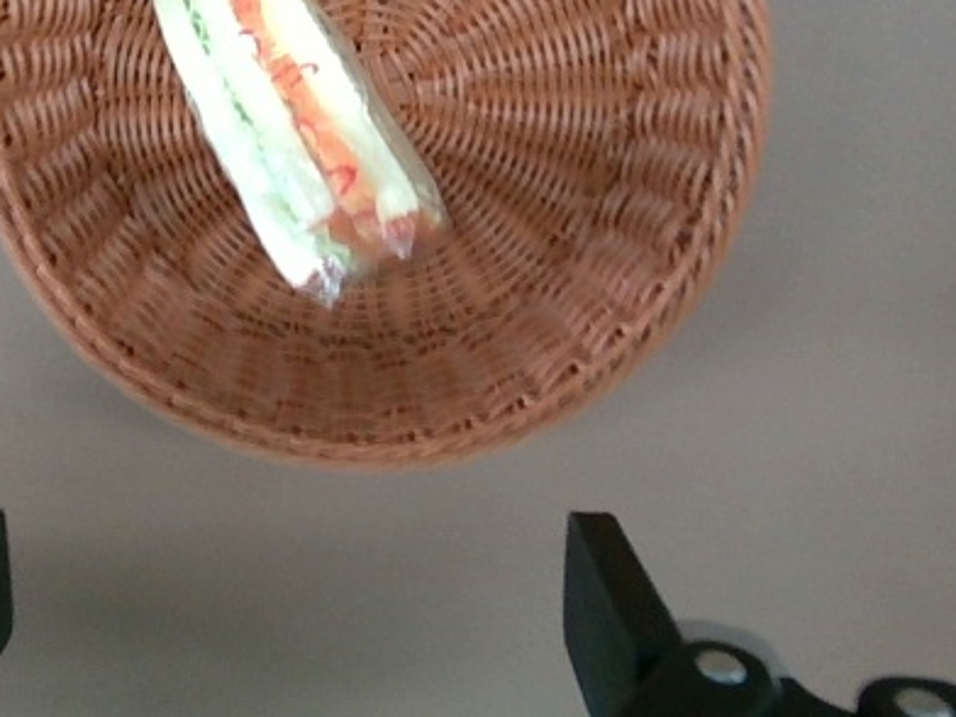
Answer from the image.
Operator: Scanning this image right to left, as in Arabic, would you reach the sandwich after or before the centre? Format: JSON
Robot: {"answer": "after"}
Operator: If you kept only the pixel columns with index above width / 2, would the sandwich still be visible? Format: JSON
Robot: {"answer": "no"}
